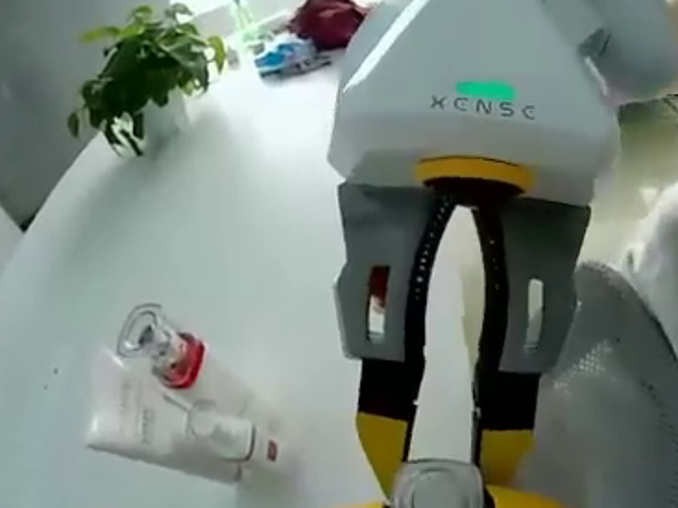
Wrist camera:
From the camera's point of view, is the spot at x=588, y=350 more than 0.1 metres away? Yes.
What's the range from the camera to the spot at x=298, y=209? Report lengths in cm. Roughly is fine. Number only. 52
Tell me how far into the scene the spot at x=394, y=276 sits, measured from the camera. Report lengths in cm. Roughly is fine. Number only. 13
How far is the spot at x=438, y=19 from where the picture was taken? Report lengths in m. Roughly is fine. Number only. 0.07
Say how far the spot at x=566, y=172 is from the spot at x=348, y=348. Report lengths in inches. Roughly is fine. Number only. 4
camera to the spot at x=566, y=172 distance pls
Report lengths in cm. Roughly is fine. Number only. 7
